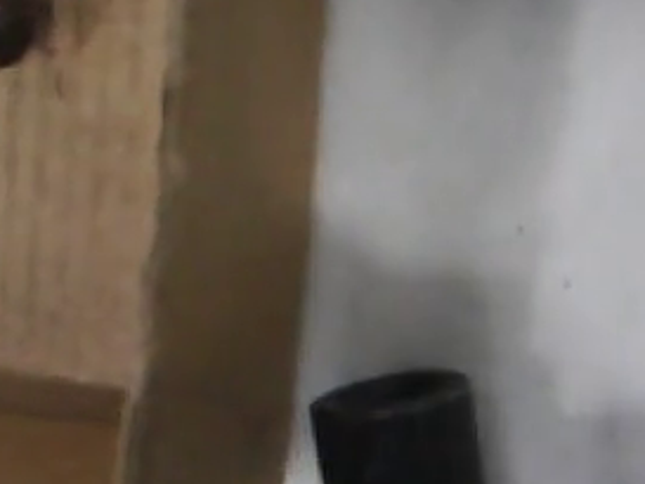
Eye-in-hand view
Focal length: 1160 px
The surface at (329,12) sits 13.8 centimetres from the camera.
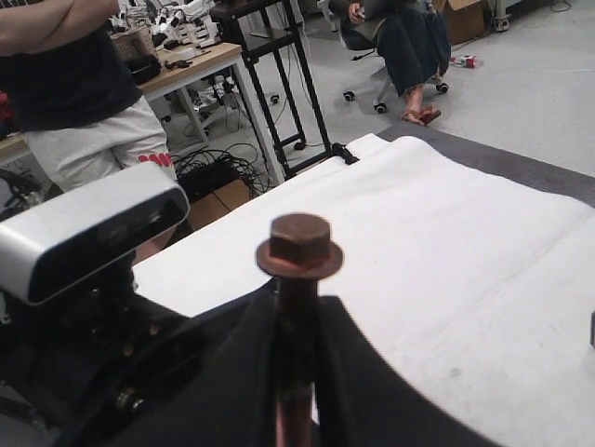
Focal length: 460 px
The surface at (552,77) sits 244.5 centimetres from the camera.
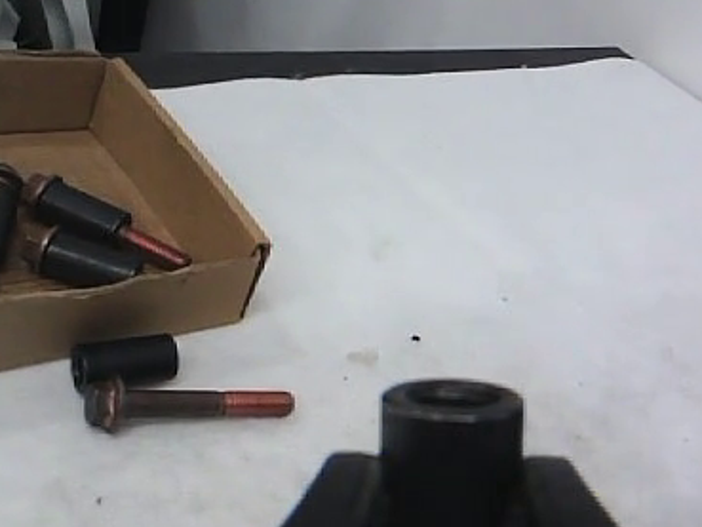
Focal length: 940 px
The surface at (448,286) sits 46.6 centimetres from the camera.
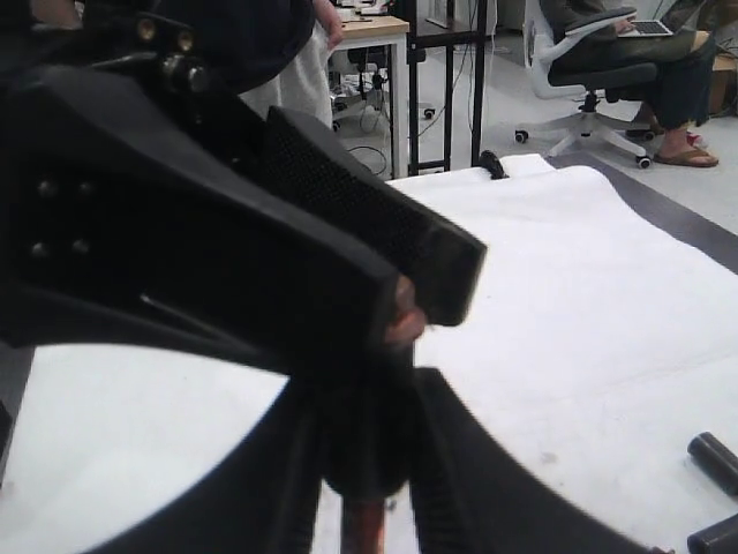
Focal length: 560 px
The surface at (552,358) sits 43.1 centimetres from the camera.
